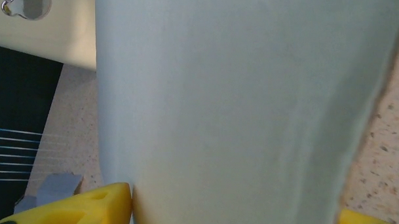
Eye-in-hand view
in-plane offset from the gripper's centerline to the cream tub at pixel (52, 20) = left: 16.0 cm; up: 2.8 cm
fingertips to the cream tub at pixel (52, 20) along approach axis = 22.6 cm
